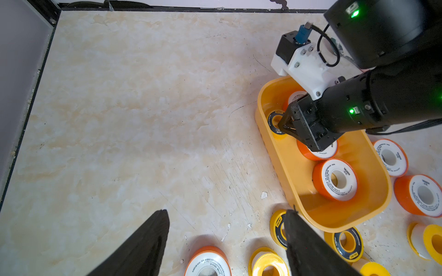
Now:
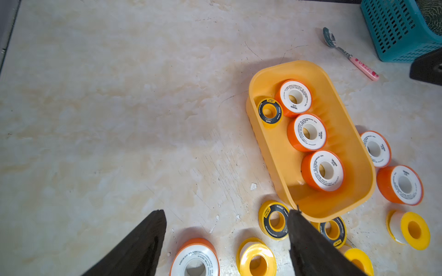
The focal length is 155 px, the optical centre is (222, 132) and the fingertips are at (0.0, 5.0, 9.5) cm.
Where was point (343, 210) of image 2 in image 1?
[358, 220]
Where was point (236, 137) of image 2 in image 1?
[246, 146]
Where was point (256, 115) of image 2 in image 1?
[265, 125]
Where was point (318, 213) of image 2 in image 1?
[331, 223]
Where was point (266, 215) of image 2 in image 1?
[277, 224]
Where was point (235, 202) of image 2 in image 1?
[246, 211]
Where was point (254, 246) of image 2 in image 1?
[266, 256]
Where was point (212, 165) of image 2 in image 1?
[223, 173]
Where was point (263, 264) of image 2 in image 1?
[275, 275]
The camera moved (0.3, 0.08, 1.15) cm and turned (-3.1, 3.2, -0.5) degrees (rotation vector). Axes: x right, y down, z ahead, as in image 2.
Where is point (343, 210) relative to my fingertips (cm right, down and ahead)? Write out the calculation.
Match in image 1: (358, 220)
Lens distortion: small
Without the rotation = (358, 220) rotated by (3.1, -3.2, 0.5) degrees = (339, 207)
Parallax in x = 339 − 343 = -4 px, too small to triangulate
Depth by eye ≈ 22.7 cm
Right of the camera ≈ 17.8 cm
Down from the camera ≈ 10.7 cm
Offset = (right, down, depth) − fingertips = (17.8, 10.7, 22.7) − (0.0, 5.0, 9.5) = (17.8, 5.7, 13.2) cm
Would the fingertips close on that exact spot? no
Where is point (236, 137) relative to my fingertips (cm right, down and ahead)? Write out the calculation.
Match in image 1: (246, 146)
Lens distortion: small
Without the rotation = (246, 146) rotated by (3.1, -3.2, 0.5) degrees = (237, 138)
Parallax in x = 237 − 236 = 1 px, too small to triangulate
Depth by eye ≈ 30.1 cm
Right of the camera = (x − centre x) × depth / focal length = (236 − 222) × 30.1 / 155 = 2.7 cm
Down from the camera = (y − centre y) × depth / focal length = (137 − 132) × 30.1 / 155 = 1.0 cm
Offset = (right, down, depth) − fingertips = (2.7, 1.0, 30.1) − (0.0, 5.0, 9.5) = (2.7, -4.0, 20.6) cm
Would the fingertips close on that exact spot? no
